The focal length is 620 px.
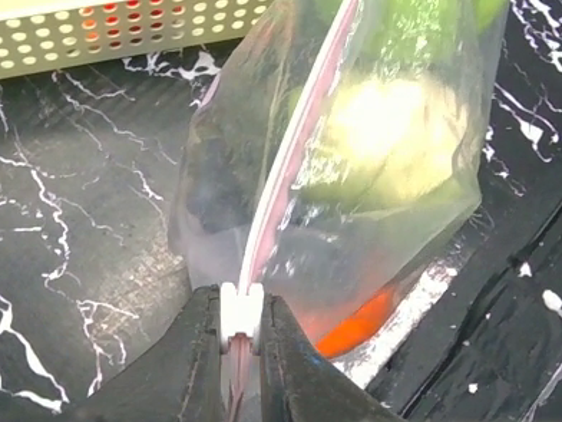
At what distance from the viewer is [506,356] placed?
0.439m

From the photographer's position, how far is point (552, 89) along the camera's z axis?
51.1 cm

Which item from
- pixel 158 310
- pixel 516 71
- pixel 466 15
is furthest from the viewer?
pixel 516 71

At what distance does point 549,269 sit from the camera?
465 mm

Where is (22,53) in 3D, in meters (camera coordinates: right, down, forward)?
(-0.172, -0.104, 0.406)

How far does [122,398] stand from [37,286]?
347mm

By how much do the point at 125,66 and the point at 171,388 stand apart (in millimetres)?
404

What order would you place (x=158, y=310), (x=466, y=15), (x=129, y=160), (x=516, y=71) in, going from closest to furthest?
(x=466, y=15), (x=158, y=310), (x=129, y=160), (x=516, y=71)

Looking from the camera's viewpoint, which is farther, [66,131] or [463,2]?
[66,131]

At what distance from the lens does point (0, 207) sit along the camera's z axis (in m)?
0.409

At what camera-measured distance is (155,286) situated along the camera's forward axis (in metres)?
0.411

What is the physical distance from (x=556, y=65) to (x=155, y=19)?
1.070ft

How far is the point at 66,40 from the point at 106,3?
0.168ft

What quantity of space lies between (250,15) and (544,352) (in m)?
0.317

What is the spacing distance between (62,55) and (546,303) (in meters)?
0.387

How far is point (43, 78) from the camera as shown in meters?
0.441

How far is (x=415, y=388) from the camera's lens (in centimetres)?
42.3

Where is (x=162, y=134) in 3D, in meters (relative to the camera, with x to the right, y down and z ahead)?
(-0.085, -0.055, 0.443)

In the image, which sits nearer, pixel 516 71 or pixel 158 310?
pixel 158 310

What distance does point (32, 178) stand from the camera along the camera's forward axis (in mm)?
418

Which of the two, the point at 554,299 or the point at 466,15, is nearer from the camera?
the point at 466,15

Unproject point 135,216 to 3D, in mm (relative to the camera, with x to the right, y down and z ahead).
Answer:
(-100, 4, 423)

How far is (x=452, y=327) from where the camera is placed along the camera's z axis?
0.440 metres
